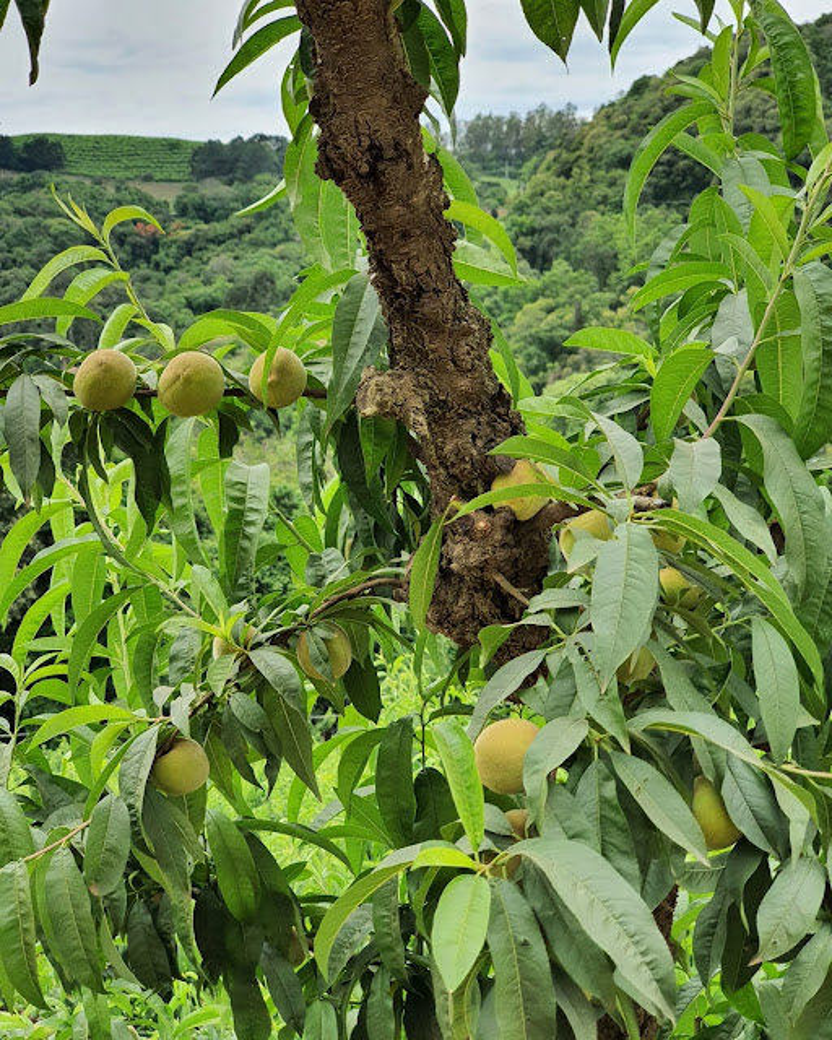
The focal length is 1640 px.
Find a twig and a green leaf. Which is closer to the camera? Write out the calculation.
Twig: at (355, 593), depth ~ 154.1 cm
Green leaf: at (748, 577), depth ~ 115.4 cm
Comparison: 115.4 < 154.1
Answer: green leaf
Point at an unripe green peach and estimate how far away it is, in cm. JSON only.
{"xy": [504, 754], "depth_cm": 122.6}
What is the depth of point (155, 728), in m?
1.385
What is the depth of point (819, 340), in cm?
124.5
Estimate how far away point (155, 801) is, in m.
1.407
